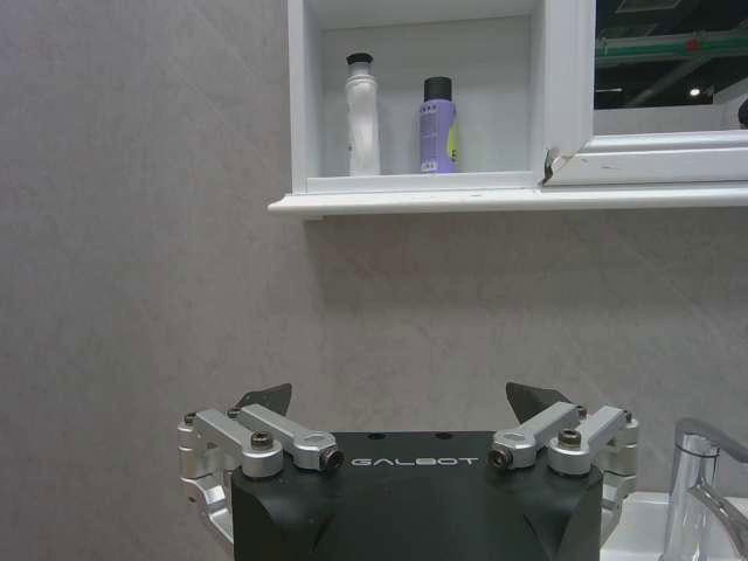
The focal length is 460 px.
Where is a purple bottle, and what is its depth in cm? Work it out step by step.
Position in the image: (437, 124)
Opposite edges: (418, 125), (453, 124)
Span in the image = sqrt((453 - 418)^2 + (125 - 124)^2) = 35 px
Real span ≈ 4.2 cm
Depth = focal length * real span / span in the image = 460 * 4.2 / 35 = 55.2 cm
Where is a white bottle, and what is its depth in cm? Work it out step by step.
Position in the image: (364, 115)
Opposite edges: (347, 114), (377, 113)
Span in the image = sqrt((377 - 347)^2 + (114 - 113)^2) = 30 px
Real span ≈ 3.6 cm
Depth = focal length * real span / span in the image = 460 * 3.6 / 30 = 55.2 cm
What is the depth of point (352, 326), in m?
0.641
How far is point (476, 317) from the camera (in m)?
0.615
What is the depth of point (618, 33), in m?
0.481
